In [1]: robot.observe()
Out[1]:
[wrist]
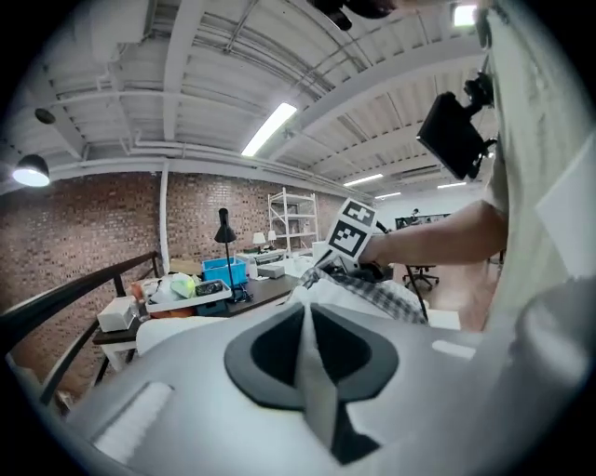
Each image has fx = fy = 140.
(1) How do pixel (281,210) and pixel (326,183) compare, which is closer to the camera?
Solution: pixel (281,210)
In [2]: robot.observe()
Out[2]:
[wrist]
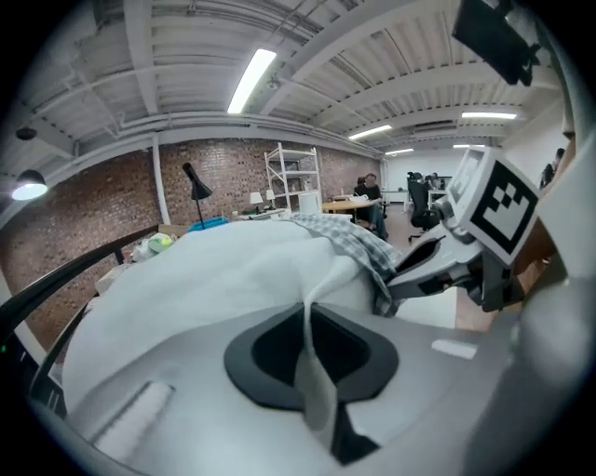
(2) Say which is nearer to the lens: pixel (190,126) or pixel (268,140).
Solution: pixel (190,126)
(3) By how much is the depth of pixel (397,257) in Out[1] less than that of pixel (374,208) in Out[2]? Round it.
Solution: 2.1 meters
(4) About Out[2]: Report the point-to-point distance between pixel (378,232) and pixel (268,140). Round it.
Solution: 3.1 meters
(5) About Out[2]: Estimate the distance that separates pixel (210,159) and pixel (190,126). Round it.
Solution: 0.8 meters
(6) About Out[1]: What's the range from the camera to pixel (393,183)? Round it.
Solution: 4.8 meters
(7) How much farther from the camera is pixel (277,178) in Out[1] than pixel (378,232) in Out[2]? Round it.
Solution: 1.0 meters
